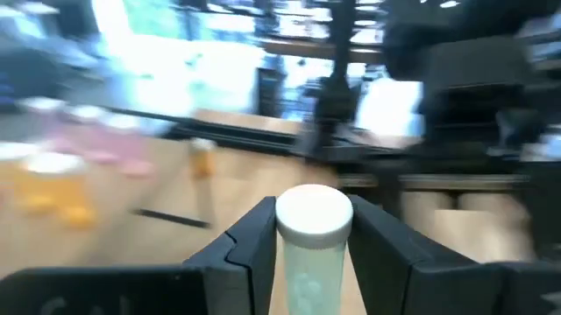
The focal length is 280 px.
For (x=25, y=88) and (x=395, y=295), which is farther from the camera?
(x=25, y=88)

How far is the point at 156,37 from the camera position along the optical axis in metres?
4.051

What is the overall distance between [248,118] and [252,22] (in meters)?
3.350

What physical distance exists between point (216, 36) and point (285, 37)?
2.321 metres

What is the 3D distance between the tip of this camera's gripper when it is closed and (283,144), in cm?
53.7

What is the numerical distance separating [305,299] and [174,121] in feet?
2.242

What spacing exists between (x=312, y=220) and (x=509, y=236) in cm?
51.5

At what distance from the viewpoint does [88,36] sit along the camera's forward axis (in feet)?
11.579

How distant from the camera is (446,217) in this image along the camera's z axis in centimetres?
48.4

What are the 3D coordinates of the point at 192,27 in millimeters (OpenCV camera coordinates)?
(-1251, -1825, 3877)

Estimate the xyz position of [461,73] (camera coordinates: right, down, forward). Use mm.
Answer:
(103, -50, 163)

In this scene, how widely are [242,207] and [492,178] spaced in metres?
0.368

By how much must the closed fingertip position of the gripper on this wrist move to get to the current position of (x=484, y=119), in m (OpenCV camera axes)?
(0.120, -0.046, 0.073)

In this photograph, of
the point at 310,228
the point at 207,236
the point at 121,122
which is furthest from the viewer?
the point at 207,236

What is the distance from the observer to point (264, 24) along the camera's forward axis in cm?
364.5

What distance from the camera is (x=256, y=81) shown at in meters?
2.574

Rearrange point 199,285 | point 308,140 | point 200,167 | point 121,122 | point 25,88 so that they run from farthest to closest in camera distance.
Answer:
point 25,88, point 308,140, point 200,167, point 121,122, point 199,285

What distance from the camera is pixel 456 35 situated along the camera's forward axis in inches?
8.44

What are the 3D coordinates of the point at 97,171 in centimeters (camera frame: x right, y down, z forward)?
(-20.3, 1.2, 30.7)

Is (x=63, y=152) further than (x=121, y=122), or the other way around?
(x=63, y=152)

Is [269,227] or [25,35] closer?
[269,227]

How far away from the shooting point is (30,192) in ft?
0.785

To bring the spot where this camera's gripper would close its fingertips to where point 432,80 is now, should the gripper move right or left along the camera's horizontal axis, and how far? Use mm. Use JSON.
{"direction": "right", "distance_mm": 80}

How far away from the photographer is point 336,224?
89 millimetres

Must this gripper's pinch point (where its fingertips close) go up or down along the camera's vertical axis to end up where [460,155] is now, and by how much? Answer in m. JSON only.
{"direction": "up", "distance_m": 0.022}

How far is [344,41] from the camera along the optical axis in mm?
499

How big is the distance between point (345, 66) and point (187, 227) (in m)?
0.391
